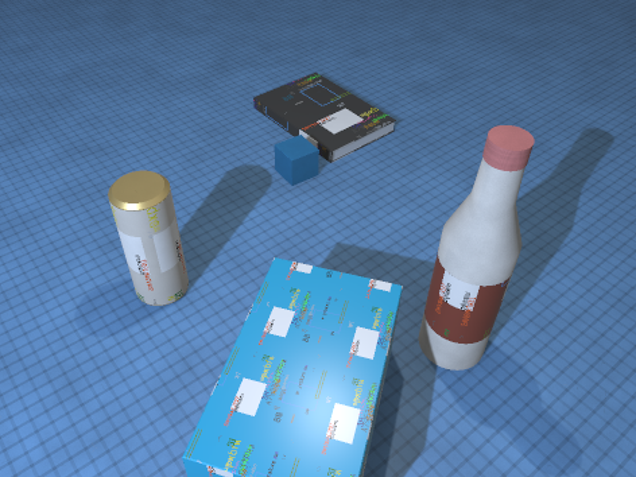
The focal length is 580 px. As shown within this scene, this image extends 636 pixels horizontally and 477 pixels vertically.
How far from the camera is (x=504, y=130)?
0.399 metres

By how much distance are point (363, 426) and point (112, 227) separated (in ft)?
1.302

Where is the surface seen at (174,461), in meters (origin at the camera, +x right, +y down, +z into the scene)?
(-0.114, 0.177, 0.466)

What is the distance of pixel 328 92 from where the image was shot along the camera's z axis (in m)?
0.841

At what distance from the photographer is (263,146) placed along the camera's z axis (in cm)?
77.3

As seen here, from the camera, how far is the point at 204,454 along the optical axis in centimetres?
37.6

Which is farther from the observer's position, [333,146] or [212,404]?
[333,146]

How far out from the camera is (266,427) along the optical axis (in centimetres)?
39.0

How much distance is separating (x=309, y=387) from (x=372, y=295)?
9.8 centimetres

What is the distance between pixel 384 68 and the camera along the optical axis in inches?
36.67

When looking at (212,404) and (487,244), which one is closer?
(212,404)

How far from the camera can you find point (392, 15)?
1076mm

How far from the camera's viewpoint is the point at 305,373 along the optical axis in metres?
0.420

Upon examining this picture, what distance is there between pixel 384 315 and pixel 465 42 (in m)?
0.701

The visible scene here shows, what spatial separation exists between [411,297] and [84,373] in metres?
0.318

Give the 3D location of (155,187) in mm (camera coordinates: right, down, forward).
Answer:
(-140, -44, 499)
